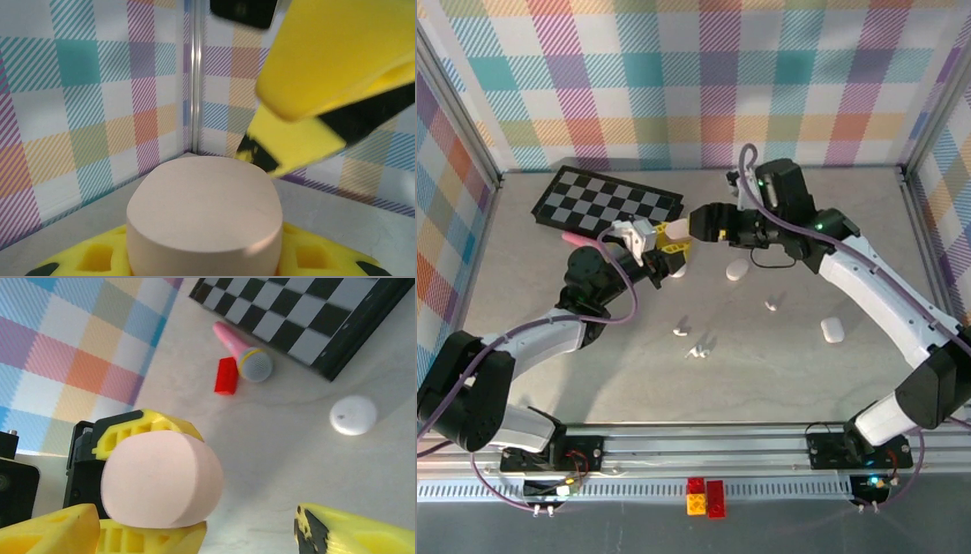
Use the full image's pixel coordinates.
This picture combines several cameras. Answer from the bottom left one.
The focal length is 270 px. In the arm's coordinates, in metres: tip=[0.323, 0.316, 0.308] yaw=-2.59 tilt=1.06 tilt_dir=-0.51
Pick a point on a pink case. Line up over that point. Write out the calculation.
Pink case: pixel (162, 480)
Going straight down, the gripper lands at: (370, 525)
Gap right in the picture ~ -0.017 m
Gap up in the picture ~ 0.014 m
Picture right, in the arm's axes = (cos(yaw), sin(yaw)) = (cos(-2.59), sin(-2.59)) = (-0.852, -0.524)
Picture up, in the arm's axes = (-sin(yaw), cos(yaw)) = (0.524, -0.852)
Move = gap right * picture right + gap up * picture up = -0.017 * (-0.852, -0.524) + 0.014 * (0.524, -0.852) = (0.022, -0.003) m
Goal = tip + move = (0.323, 0.316) + (0.022, -0.003) = (0.345, 0.313) m
Length of the move = sqrt(0.022**2 + (-0.003)**2) = 0.022 m
Already lined up (within 0.02 m)? 0.022 >= 0.02, so no
